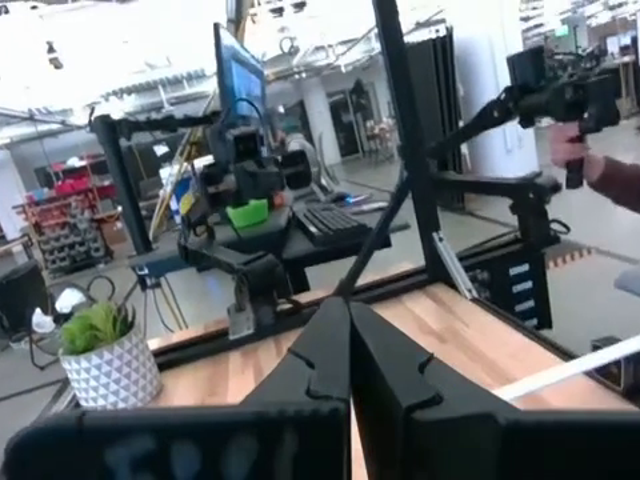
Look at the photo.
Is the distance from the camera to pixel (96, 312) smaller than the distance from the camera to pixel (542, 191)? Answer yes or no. yes
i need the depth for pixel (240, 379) 67.1 cm
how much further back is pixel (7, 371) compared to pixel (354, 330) 320.7 cm
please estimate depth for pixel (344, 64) 476.4 cm
